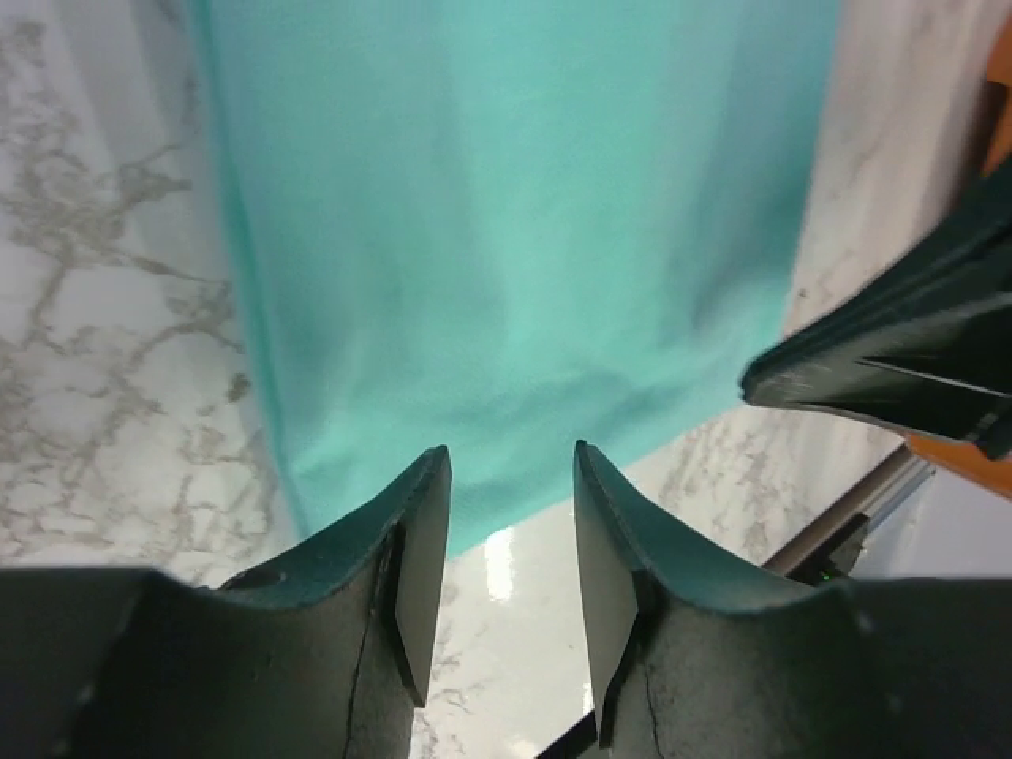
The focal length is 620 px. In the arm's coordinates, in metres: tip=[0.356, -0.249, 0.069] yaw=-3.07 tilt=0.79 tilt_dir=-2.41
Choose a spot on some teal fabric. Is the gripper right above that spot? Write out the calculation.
Teal fabric: at (514, 217)
Where the gripper would land: (426, 404)
Gap right in the picture ≈ 0.032 m
Gap up in the picture ≈ 0.049 m
Picture right, in the arm's axes = (cos(yaw), sin(yaw)) = (cos(-3.07), sin(-3.07)) = (-0.997, -0.072)
Picture up, in the arm's axes = (-sin(yaw), cos(yaw)) = (0.072, -0.997)
Move = gap right × picture right + gap up × picture up = 0.032 × (-0.997, -0.072) + 0.049 × (0.072, -0.997) = (-0.028, -0.051) m
Goal = tip + move = (0.356, -0.249) + (-0.028, -0.051) = (0.328, -0.300) m
Length of the move = √((-0.028)² + (-0.051)²) = 0.058 m
Lined up (within 0.02 m)? 0.058 ≥ 0.02, so no
